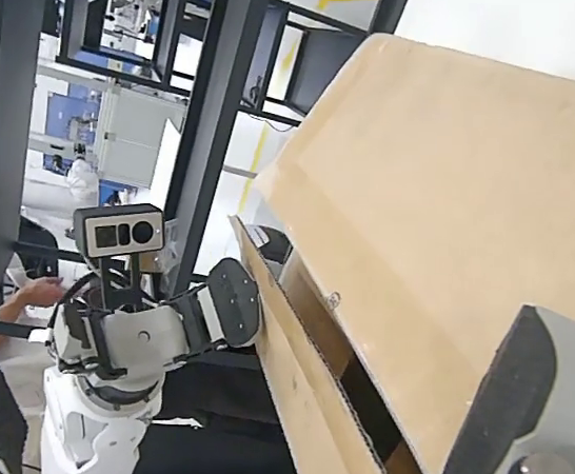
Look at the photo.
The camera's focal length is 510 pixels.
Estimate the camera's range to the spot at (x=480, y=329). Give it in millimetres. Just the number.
150

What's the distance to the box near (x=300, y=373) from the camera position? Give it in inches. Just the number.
11.0

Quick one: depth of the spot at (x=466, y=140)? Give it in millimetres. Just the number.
218

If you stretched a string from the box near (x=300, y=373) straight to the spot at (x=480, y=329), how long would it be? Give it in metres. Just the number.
0.148

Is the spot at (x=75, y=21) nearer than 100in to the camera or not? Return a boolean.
True

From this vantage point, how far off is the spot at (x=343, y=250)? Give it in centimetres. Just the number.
25.7

